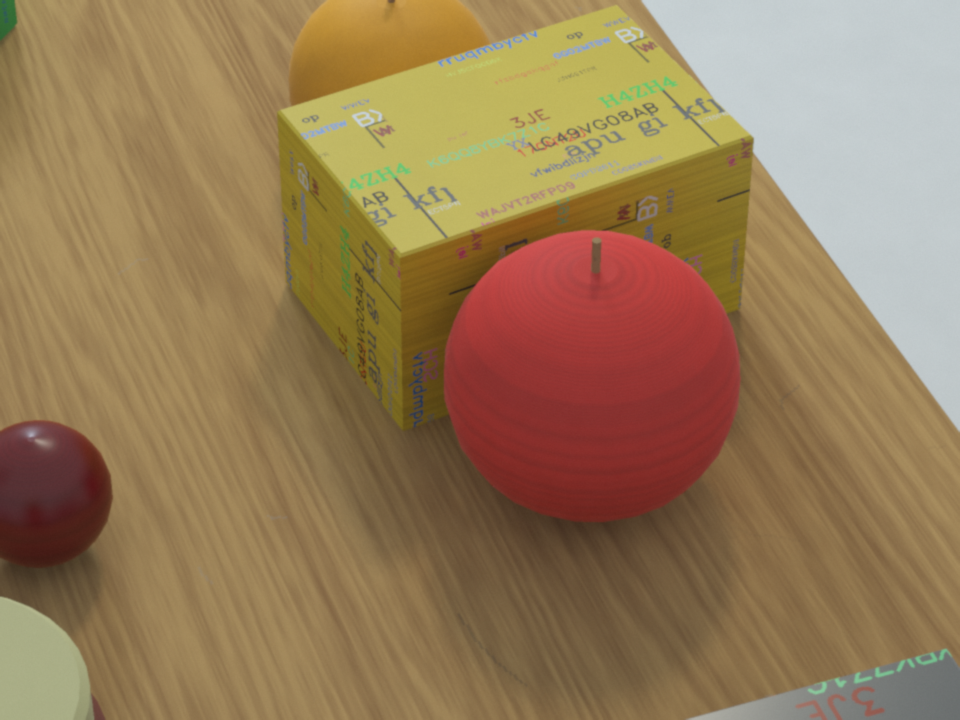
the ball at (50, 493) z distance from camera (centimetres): 78
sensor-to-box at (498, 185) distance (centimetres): 82
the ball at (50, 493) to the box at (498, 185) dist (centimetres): 15
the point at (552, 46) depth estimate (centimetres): 88
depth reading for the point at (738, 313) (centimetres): 88
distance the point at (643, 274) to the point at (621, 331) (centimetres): 2
